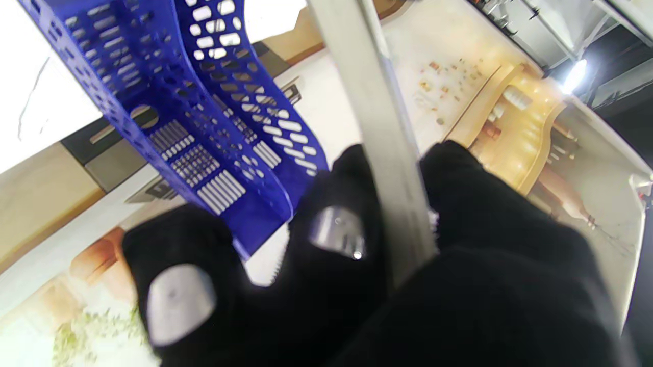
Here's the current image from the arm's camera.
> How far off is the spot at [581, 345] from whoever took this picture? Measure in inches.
1.7 inches
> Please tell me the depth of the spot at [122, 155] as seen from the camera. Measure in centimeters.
52.6 centimeters
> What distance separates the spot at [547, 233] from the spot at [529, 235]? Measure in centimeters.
0.4 centimeters
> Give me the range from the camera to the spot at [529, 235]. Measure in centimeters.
6.2 centimeters
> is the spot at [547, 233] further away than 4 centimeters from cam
yes
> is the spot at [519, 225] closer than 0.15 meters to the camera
yes
